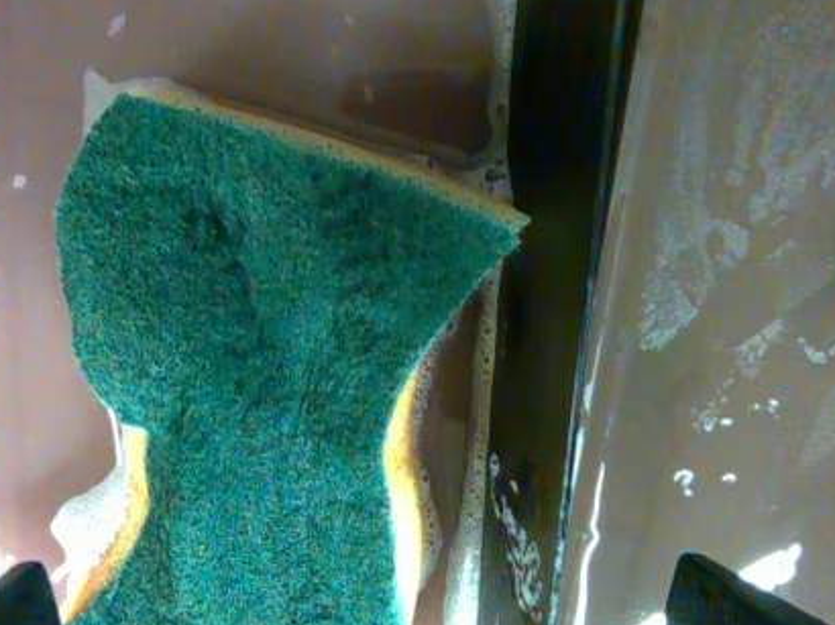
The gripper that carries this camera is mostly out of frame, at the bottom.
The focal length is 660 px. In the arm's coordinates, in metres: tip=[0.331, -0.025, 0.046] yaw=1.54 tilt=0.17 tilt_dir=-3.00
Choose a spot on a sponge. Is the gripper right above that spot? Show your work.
Sponge: pixel (273, 404)
Spot straight below the gripper: (364, 529)
Offset right in the image ≈ -0.015 m
Offset up in the image ≈ 0.023 m
Image right, in the arm's axes = (cos(yaw), sin(yaw)) = (cos(1.54), sin(1.54)) = (0.031, 1.000)
Image up, in the arm's axes = (-sin(yaw), cos(yaw)) = (-1.000, 0.031)
Move = offset right × image right + offset up × image up = -0.015 × (0.031, 1.000) + 0.023 × (-1.000, 0.031) = (-0.023, -0.014) m
Target = tip + move = (0.331, -0.025) + (-0.023, -0.014) = (0.308, -0.039) m
Distance to move = √((-0.023)² + (-0.014)²) = 0.027 m
Lined up (within 0.02 m)? 0.027 ≥ 0.02, so no
